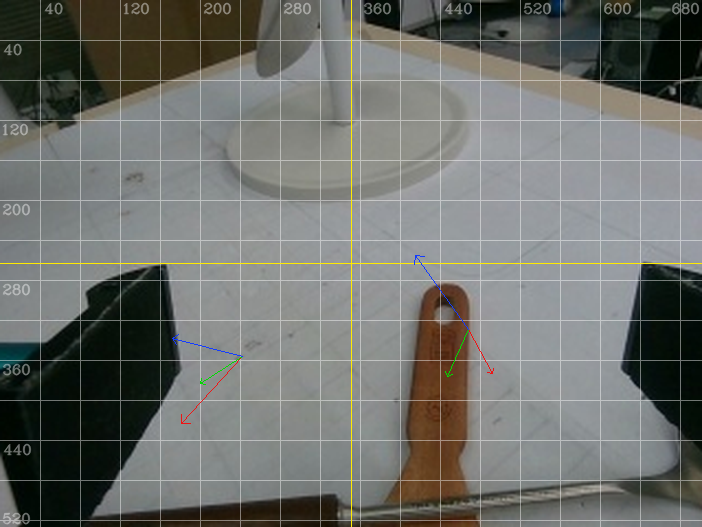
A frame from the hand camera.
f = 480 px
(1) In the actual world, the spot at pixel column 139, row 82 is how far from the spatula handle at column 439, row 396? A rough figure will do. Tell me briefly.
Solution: Straight line: 1871 millimetres.
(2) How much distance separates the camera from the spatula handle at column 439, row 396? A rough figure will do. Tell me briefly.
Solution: Somewhere near 208 millimetres.
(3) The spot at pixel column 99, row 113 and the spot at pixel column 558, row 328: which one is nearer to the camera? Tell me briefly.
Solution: The spot at pixel column 558, row 328, I think.
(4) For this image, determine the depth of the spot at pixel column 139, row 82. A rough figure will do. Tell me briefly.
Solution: Close to 1731 millimetres.
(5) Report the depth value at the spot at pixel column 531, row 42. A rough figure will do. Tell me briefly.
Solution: Depth: 2296 millimetres.
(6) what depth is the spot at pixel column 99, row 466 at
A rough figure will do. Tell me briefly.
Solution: It's roughly 65 millimetres from the lens.
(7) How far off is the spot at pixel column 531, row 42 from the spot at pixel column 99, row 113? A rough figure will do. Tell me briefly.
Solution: Estimated: 2271 millimetres.
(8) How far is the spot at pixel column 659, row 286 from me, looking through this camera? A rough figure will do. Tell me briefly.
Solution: Somewhere near 83 millimetres.
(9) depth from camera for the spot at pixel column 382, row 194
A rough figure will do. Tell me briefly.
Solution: I'd estimate 344 millimetres.
